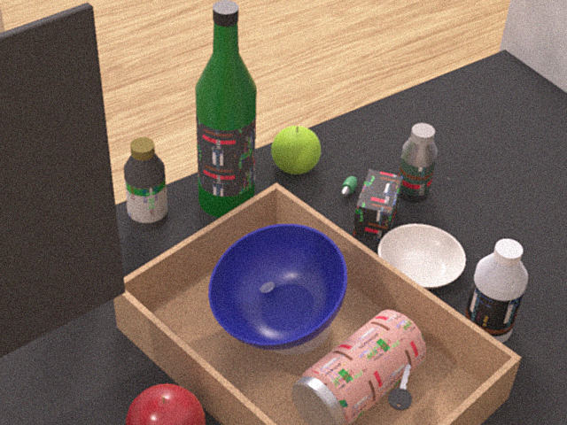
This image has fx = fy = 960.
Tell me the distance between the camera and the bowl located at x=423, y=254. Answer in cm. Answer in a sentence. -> The bowl located at x=423, y=254 lies at roughly 124.5 centimetres from the camera.
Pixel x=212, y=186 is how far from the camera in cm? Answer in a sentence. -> Looking through the camera, pixel x=212, y=186 is about 125.1 centimetres away.
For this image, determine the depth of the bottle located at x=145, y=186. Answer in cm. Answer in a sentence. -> From where the picture was taken, the bottle located at x=145, y=186 is about 120.9 centimetres away.
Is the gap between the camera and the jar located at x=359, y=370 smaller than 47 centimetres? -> no
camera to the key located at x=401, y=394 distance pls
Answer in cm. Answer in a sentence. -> The photo places the key located at x=401, y=394 at a depth of 103.1 centimetres.
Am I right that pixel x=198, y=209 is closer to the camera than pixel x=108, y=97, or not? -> yes
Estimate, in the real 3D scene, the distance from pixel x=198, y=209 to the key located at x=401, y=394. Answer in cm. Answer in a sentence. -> The vector from pixel x=198, y=209 to the key located at x=401, y=394 has a length of 41.0 centimetres.
